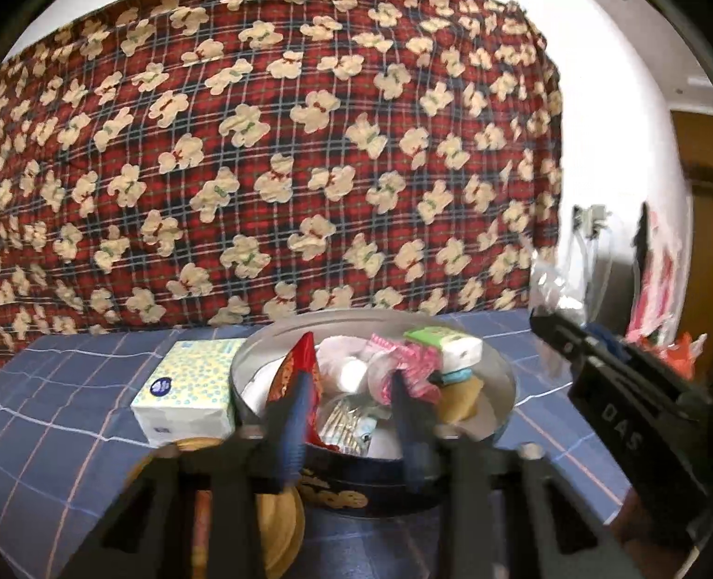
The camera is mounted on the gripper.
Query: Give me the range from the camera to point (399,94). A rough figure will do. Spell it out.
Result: forty-two centimetres
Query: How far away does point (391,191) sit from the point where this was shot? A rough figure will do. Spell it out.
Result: forty-seven centimetres
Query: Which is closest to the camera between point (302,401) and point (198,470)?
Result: point (198,470)
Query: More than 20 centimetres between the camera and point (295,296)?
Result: yes
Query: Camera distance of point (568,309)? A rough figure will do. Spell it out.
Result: twelve centimetres
